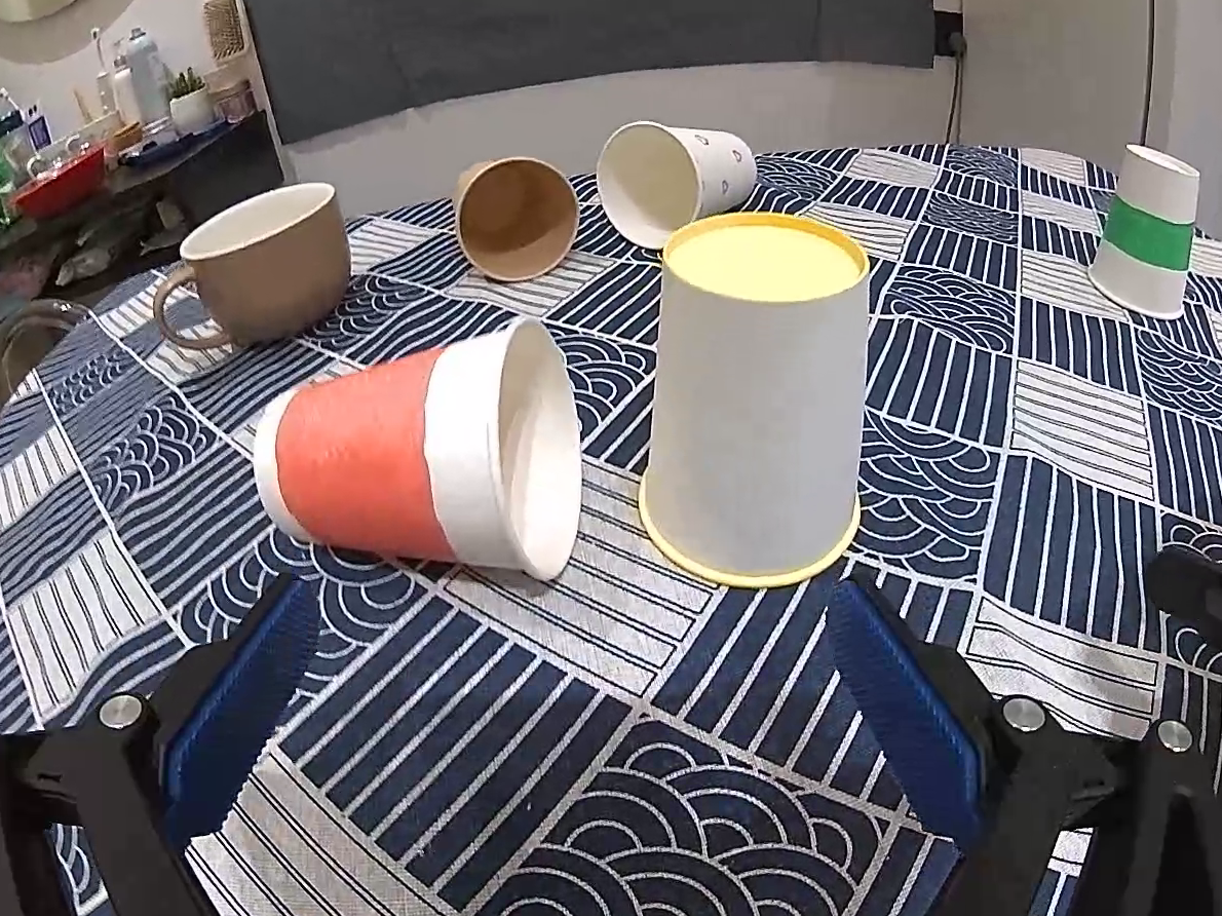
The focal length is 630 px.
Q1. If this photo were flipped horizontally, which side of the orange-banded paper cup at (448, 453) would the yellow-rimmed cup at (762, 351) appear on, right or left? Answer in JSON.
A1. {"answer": "left"}

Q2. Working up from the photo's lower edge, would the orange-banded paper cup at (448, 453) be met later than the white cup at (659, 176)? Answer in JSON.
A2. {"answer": "no"}

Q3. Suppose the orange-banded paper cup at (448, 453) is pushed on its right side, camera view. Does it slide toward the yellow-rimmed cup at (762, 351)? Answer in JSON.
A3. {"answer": "no"}

